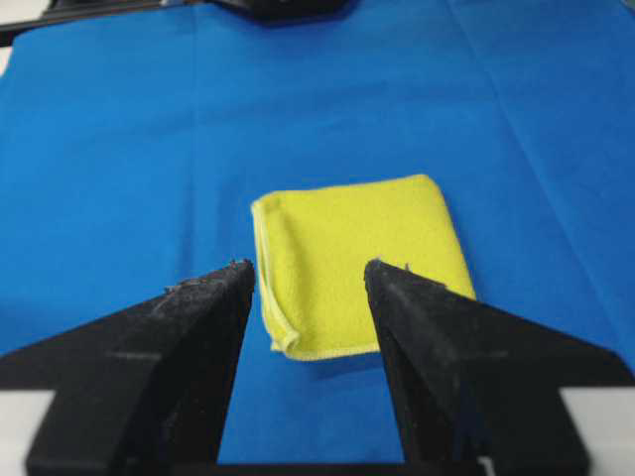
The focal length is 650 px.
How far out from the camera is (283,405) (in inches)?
15.46

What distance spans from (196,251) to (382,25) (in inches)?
14.26

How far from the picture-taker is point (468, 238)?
0.472 metres

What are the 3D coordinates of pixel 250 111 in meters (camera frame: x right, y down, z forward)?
(-0.060, -0.129, 0.611)

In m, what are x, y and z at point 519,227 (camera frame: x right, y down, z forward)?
(0.152, -0.014, 0.475)

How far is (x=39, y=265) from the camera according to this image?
1.625ft

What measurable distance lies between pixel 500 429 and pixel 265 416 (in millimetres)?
325

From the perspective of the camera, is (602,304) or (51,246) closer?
(602,304)

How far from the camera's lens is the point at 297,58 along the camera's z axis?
2.201 feet

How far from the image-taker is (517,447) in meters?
0.078

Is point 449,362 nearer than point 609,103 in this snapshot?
Yes

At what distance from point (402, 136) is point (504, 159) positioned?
89mm

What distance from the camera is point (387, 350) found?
137 millimetres

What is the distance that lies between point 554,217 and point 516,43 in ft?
0.835

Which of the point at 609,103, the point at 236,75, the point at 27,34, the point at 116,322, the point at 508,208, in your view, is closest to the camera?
the point at 116,322

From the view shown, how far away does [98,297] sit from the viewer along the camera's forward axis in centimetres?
46.7

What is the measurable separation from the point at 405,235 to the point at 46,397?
39.3 centimetres

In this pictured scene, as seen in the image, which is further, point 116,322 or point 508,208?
point 508,208

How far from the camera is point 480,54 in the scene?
0.643m

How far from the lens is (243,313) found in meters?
0.147

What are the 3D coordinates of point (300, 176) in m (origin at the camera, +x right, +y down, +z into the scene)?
(-0.011, -0.060, 0.539)

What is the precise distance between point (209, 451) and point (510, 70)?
57.8cm

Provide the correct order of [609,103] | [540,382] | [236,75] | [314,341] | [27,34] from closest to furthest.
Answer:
1. [540,382]
2. [314,341]
3. [609,103]
4. [236,75]
5. [27,34]
